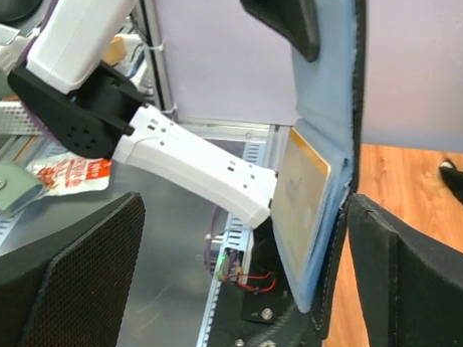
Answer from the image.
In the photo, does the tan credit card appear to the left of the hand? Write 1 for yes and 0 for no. 0
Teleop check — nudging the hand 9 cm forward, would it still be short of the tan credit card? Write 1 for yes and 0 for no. 0
